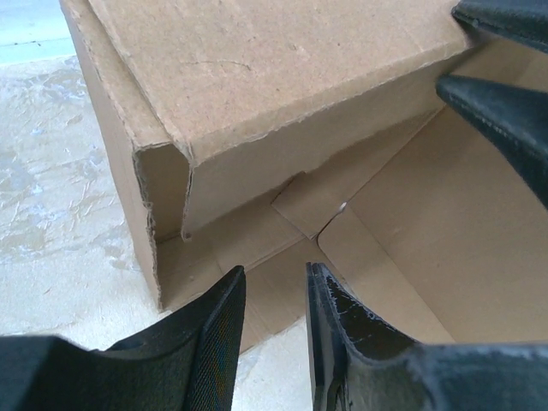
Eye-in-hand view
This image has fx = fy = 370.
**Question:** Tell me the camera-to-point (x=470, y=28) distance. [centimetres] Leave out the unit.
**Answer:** 11.5

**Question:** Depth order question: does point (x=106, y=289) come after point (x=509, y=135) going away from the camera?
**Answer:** yes

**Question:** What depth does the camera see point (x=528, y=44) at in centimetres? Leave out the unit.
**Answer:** 9.5

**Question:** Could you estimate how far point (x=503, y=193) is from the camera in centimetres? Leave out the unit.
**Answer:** 23.2

